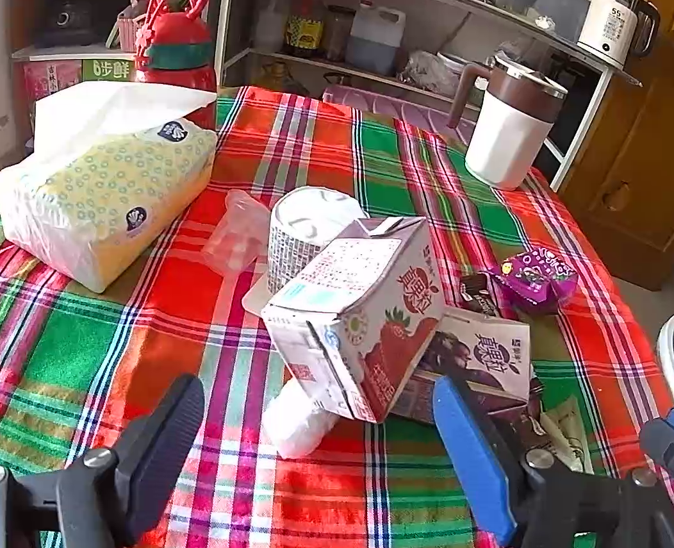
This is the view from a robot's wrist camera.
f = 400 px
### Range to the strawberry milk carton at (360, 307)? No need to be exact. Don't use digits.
thirteen centimetres

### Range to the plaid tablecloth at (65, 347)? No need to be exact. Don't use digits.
seventeen centimetres

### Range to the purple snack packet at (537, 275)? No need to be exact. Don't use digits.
twenty-four centimetres

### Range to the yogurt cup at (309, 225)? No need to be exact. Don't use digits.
eighteen centimetres

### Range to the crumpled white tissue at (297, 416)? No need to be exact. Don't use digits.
fifteen centimetres

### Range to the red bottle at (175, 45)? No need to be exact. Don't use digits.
twenty-five centimetres

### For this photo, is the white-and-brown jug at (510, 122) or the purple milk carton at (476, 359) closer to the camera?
the purple milk carton

